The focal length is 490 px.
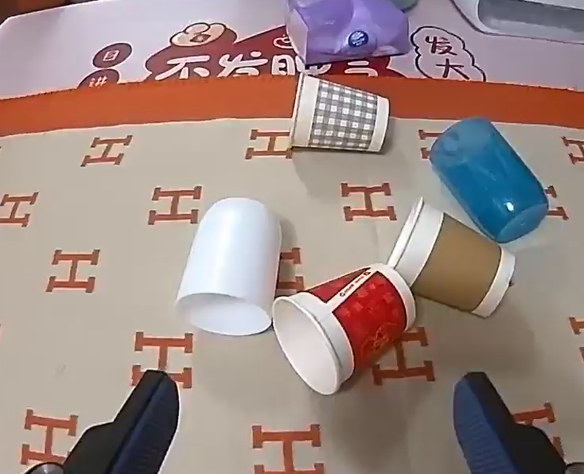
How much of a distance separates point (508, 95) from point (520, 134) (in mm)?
78

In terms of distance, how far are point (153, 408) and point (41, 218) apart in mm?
403

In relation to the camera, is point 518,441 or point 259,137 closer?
point 518,441

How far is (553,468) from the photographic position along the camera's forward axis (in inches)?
2.95

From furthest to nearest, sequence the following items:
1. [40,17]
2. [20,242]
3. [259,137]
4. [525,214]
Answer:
[40,17] > [259,137] > [20,242] > [525,214]

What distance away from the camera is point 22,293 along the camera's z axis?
15.31 inches

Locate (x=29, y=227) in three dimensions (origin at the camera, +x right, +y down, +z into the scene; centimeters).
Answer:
(-25.9, -1.1, 43.4)

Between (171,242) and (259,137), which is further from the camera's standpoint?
(259,137)

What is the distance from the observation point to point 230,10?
0.695 metres

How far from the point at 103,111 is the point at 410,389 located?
0.454 m

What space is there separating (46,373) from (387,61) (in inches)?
20.64

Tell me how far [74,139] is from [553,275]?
51.6cm

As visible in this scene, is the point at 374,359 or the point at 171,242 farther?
the point at 171,242

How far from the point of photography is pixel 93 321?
37.3 centimetres

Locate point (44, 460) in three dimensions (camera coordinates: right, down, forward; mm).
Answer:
(-185, 162, 301)

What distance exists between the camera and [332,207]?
0.443 m

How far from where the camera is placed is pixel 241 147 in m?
0.494

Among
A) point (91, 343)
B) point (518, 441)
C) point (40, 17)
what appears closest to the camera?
point (518, 441)

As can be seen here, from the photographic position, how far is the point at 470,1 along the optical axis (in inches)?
24.70

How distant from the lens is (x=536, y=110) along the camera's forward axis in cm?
53.7

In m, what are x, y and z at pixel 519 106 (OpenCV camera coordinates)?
(0.277, -0.162, 0.542)

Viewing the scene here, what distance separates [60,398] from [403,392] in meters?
0.260

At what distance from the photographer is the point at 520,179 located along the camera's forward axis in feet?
1.278
